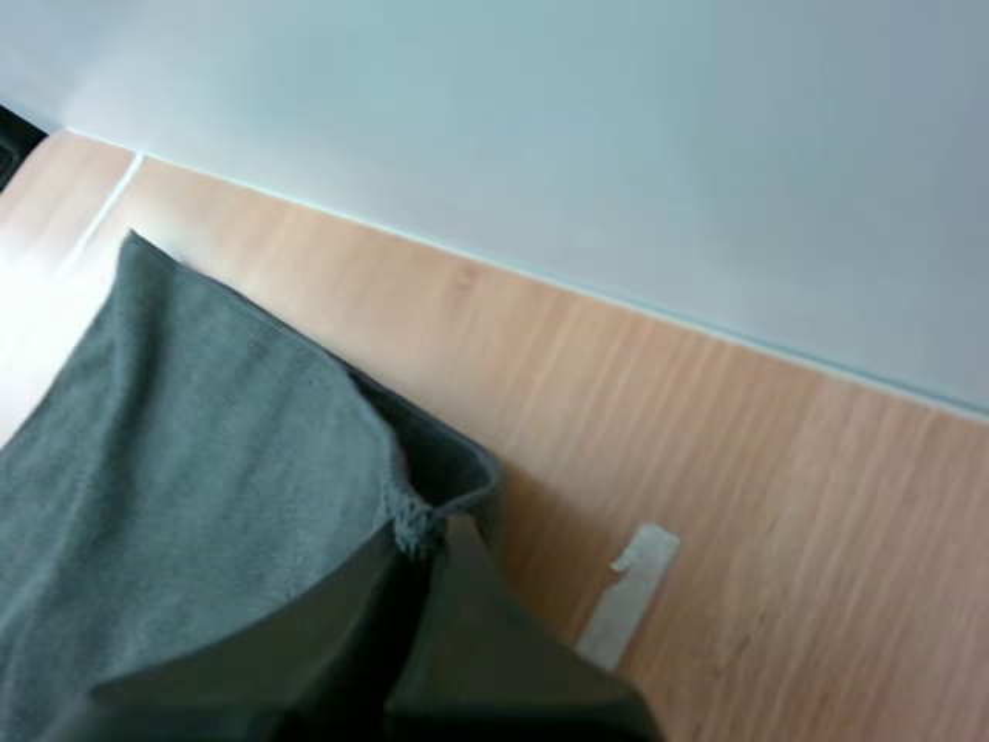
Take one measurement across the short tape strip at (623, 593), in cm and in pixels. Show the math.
Physical size ~ 1.3 cm
Edge pixels: (608, 586), (649, 606)
Size in pixels = sqrt((649 - 608)**2 + (606 - 586)**2) = 46 px
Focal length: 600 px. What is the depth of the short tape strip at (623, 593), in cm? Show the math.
Depth = focal length * physical size / size in pixels = 600 * 1.3 / 46 = 17.0 cm
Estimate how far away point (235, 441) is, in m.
0.260
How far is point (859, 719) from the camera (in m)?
0.140
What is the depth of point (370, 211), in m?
0.286
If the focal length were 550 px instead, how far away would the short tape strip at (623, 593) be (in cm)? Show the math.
Depth = focal length * physical size / size in pixels = 550 * 1.3 / 46 = 15.5 cm
